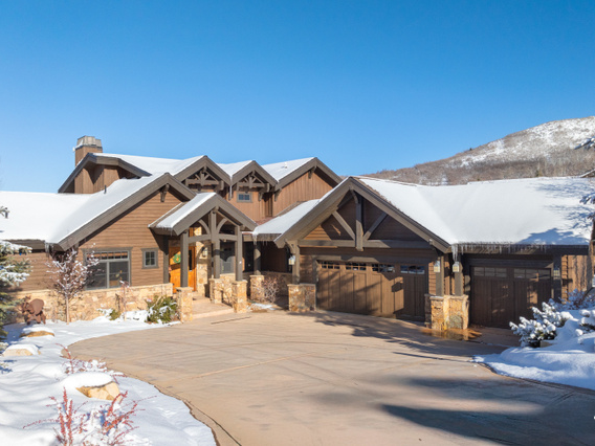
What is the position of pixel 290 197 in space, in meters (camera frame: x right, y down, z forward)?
(-0.38, -1.45, 26.19)

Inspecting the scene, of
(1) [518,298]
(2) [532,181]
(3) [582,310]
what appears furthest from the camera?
(2) [532,181]

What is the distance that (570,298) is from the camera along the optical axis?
12.5 meters

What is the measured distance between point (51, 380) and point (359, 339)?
8442 millimetres

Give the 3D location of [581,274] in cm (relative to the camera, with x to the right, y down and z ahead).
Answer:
(903, 165, 1467)

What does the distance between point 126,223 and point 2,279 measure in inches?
423

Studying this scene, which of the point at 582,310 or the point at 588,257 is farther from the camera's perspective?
the point at 588,257

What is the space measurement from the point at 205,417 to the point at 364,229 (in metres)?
11.4

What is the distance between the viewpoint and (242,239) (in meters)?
20.8

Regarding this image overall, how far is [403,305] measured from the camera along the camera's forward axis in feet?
54.3

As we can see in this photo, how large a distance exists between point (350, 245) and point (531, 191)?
6669 mm

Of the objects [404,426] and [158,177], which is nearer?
[404,426]

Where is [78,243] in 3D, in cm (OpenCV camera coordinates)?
(-740, 69, 1571)

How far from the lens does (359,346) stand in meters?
12.6

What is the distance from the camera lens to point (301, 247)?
64.0 ft

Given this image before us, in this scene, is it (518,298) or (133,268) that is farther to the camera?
(133,268)

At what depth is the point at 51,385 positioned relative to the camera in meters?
6.96

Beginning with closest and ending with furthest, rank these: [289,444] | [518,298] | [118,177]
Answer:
[289,444]
[518,298]
[118,177]

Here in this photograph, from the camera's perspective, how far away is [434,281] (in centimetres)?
1553

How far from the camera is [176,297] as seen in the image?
17312mm

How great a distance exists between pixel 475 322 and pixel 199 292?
11.6m

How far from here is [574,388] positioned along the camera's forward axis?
7.49 meters

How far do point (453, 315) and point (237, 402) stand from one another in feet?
31.0
